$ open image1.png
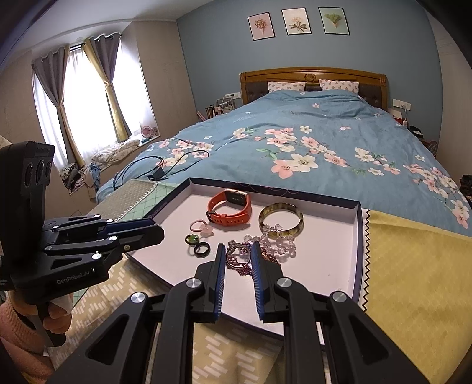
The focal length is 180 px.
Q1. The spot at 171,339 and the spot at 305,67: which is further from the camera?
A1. It would be the spot at 305,67.

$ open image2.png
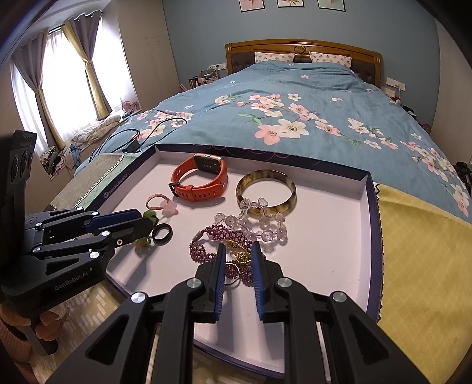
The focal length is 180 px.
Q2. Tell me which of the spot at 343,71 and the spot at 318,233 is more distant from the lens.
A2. My answer is the spot at 343,71.

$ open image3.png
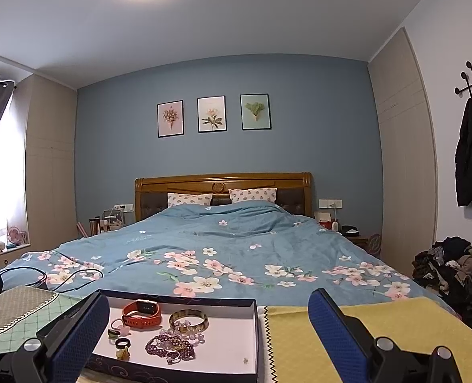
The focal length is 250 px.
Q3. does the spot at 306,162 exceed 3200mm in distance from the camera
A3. nope

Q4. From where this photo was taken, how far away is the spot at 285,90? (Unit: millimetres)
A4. The depth is 2446mm.

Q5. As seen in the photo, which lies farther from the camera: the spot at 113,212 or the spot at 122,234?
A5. The spot at 113,212 sits farther back.

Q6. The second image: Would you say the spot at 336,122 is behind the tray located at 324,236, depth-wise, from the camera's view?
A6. yep

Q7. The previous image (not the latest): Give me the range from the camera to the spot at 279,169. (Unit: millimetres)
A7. Roughly 196mm.

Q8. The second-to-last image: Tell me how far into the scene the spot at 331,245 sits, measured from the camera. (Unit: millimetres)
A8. Somewhere near 138mm.

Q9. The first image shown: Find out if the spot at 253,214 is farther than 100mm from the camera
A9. yep

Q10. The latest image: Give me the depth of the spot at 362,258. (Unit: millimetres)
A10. Looks like 950mm.

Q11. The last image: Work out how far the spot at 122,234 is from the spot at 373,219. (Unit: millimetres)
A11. About 2435mm.

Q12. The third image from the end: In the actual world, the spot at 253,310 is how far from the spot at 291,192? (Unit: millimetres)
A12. My estimate is 168mm.

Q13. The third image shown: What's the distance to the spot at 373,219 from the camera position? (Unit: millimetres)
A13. Roughly 2375mm from the viewpoint.

